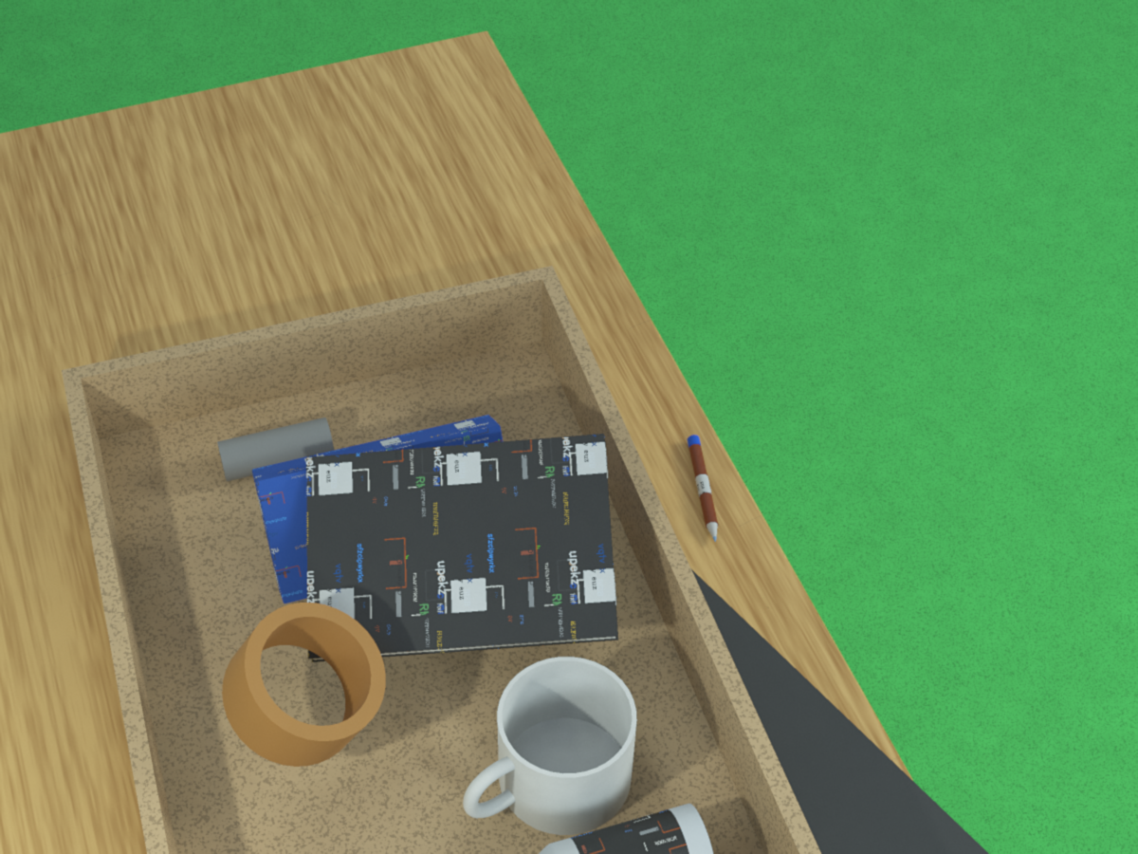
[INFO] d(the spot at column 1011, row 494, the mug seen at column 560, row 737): 149.4 centimeters
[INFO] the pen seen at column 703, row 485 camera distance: 133.3 centimeters
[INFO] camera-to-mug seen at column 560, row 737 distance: 118.5 centimeters
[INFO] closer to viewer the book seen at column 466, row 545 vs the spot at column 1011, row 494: The book seen at column 466, row 545
